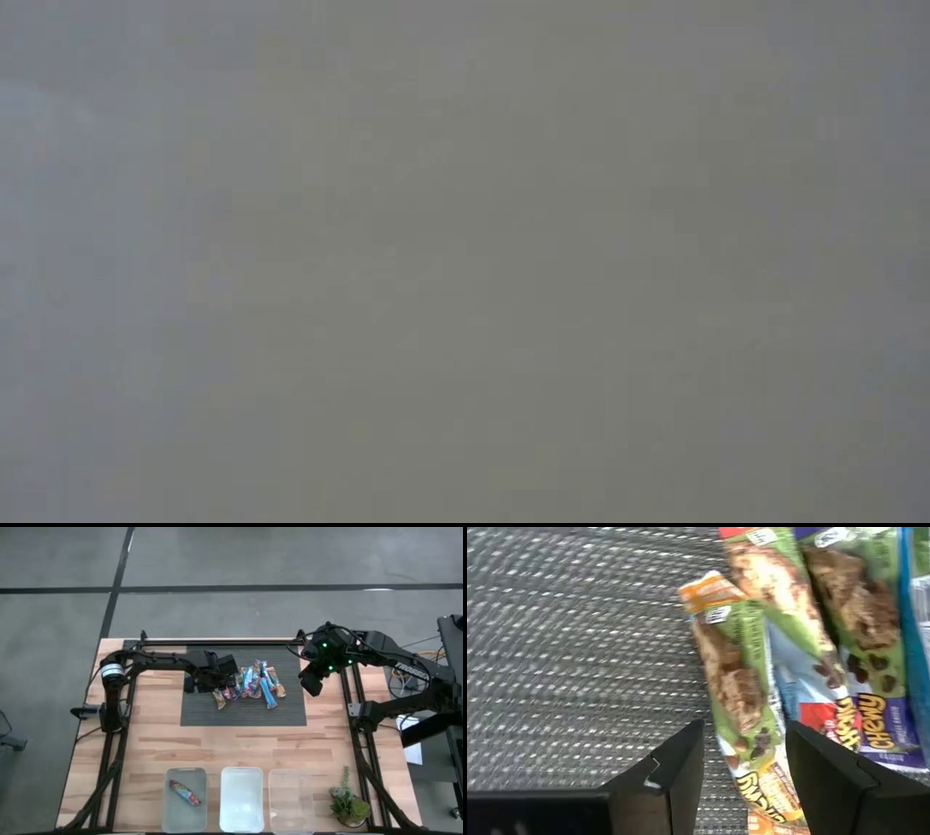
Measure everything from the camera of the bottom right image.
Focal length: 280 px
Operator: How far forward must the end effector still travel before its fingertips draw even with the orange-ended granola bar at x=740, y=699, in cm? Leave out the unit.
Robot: 0.7
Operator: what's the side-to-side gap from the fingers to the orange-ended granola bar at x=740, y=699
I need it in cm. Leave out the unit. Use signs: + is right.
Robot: -0.2
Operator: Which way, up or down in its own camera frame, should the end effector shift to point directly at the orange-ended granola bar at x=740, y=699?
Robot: up
